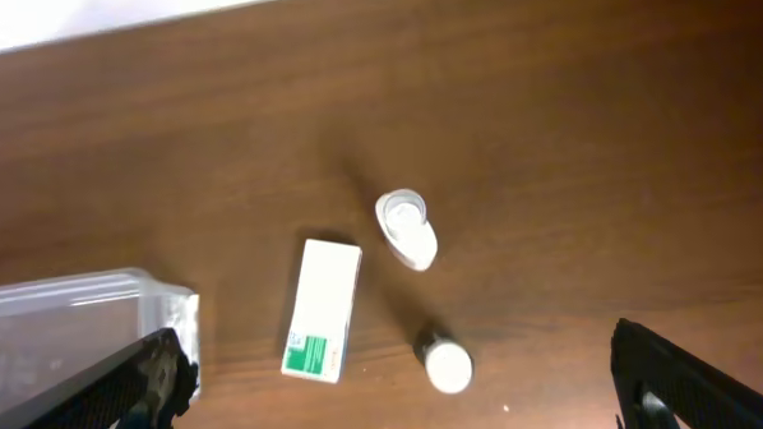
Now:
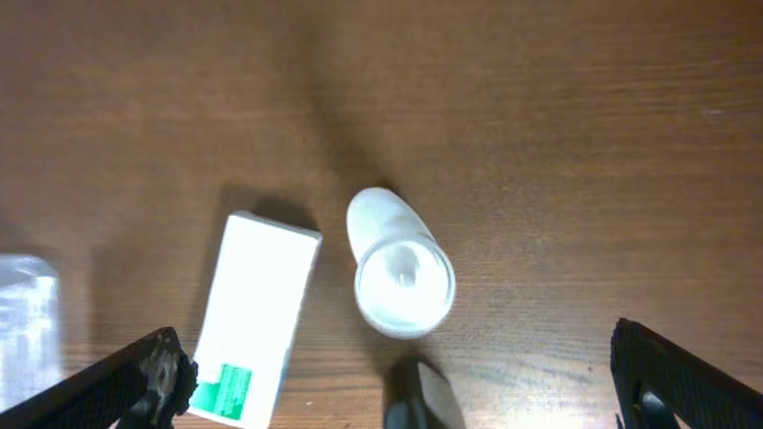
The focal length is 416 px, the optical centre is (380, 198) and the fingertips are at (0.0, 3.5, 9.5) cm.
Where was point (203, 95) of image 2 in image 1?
[283, 178]
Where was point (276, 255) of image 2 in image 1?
[335, 261]
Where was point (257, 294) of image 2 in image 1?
[325, 286]
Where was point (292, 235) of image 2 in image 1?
[344, 248]
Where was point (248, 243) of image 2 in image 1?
[318, 256]
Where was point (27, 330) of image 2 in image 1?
[183, 333]
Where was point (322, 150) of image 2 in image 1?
[357, 198]
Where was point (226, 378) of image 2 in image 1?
[310, 346]
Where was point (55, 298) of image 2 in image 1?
[198, 310]
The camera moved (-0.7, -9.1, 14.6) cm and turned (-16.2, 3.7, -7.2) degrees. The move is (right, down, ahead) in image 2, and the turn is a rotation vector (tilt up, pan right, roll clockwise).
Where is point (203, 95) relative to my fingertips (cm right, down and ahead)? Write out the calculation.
Match in image 1: (283, 178)
Lens distortion: small
With the camera's turn undone = (283, 178) rotated by (16.2, -3.7, 7.2) degrees = (259, 39)
Disparity in x = 259 − 203 = 56 px
Pixels from centre = 259 − 380 = -121 px
Depth = (focal length × move right − pixels from centre × move ahead) ÷ disparity = (416 × (-0.7) − (-121) × 14.6) ÷ 56 = (-291.2 − (-1766.6)) ÷ 56 = 1475.4 ÷ 56 = 26.3 cm
Right of the camera = (x − centre x) × depth ÷ focal length = (203 − 380) × 26.3 ÷ 416 = -11.2 cm
Down from the camera = (y − centre y) × depth ÷ focal length = (95 − 198) × 26.3 ÷ 416 = -6.5 cm
From the fingertips = (right, down, depth) − fingertips = (-11.2, -6.5, 26.3) − (0.0, 3.5, 9.5) = (-11.2, -10.0, 16.8) cm
Would closing now pinch that exact spot? no
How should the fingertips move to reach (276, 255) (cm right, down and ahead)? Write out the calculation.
Match in image 1: (335, 261)
Lens distortion: small
With the camera's turn undone = (335, 261) rotated by (16.2, -3.7, 7.2) degrees = (307, 135)
Disparity in y = 135 − 255 = -120 px
Pixels from centre = 135 − 198 = -63 px
Depth = (focal length × move down − pixels from centre × move ahead) ÷ disparity = (416 × (-9.1) − (-63) × 14.6) ÷ (-120) = (-3785.6 − (-919.8)) ÷ (-120) = -2865.8 ÷ (-120) = 23.9 cm
Right of the camera = (x − centre x) × depth ÷ focal length = (276 − 380) × 23.9 ÷ 416 = -6.0 cm
Down from the camera = (y − centre y) × depth ÷ focal length = (255 − 198) × 23.9 ÷ 416 = 3.3 cm
From the fingertips = (right, down, depth) − fingertips = (-6.0, 3.3, 23.9) − (0.0, 3.5, 9.5) = (-6.0, -0.2, 14.4) cm
Would closing now pinch that exact spot? no
